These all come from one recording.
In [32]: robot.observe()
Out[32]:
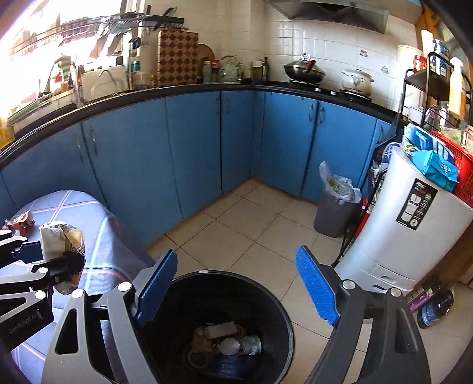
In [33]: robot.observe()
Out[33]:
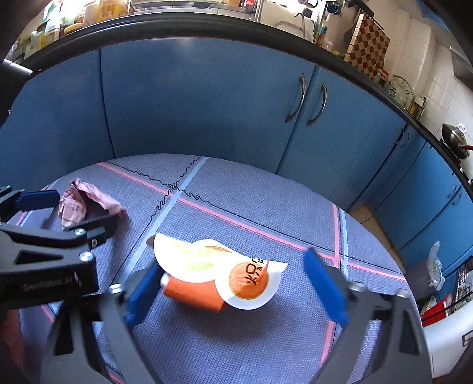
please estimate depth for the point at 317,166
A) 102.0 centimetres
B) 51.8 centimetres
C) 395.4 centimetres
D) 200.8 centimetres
B
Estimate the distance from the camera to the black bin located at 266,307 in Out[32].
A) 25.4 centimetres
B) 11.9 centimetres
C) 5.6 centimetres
A
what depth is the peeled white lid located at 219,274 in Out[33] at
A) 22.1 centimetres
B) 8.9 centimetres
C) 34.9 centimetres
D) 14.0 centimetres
B
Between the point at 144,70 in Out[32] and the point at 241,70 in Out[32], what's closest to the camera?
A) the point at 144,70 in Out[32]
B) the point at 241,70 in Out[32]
A
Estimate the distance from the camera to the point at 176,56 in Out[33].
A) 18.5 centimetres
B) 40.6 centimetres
A
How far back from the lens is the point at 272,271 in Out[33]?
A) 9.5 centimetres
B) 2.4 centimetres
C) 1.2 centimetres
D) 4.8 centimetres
A
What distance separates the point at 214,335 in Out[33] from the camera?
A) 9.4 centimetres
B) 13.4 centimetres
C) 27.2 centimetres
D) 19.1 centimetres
A
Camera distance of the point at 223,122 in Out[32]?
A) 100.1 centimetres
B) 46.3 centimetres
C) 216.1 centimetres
A
